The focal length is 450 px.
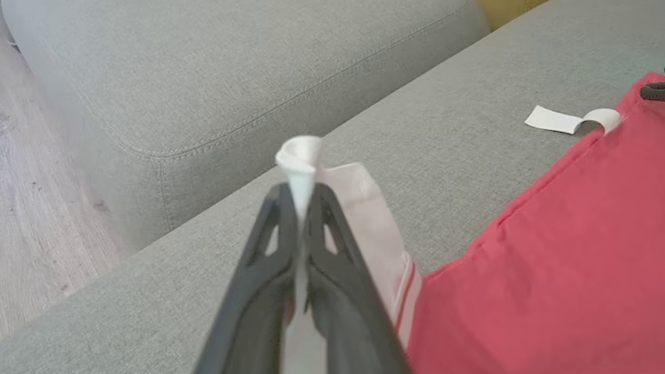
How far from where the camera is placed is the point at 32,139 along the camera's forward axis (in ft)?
3.543

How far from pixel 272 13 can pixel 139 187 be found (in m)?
0.293

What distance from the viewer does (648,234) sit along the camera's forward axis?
24.6cm

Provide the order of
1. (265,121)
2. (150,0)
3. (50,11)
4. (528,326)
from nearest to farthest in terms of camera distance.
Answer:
(528,326), (265,121), (150,0), (50,11)

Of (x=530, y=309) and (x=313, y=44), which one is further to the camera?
(x=313, y=44)

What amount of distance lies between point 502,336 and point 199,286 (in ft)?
0.547

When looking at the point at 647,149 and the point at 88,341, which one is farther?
the point at 647,149

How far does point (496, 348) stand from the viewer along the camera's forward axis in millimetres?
209

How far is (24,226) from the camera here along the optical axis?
859 millimetres

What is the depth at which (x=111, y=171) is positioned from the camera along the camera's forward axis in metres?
0.485

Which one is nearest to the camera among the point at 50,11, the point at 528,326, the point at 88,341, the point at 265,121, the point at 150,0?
the point at 528,326

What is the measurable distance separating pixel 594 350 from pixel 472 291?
0.182 ft

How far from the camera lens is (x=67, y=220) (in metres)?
0.861

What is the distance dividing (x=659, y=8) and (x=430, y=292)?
0.447m

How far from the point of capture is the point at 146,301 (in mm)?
265

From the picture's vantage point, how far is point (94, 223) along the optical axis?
847 mm

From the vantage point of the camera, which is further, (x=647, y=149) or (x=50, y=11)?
(x=50, y=11)

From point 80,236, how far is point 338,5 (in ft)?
2.119

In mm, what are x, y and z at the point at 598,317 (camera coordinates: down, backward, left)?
(60, -215, -122)

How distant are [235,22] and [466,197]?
1.371 feet

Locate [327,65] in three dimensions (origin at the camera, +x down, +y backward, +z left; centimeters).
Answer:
(-14.2, -51.1, 0.6)

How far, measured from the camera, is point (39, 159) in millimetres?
1013

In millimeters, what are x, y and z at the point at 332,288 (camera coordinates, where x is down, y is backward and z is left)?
(17, -77, 0)
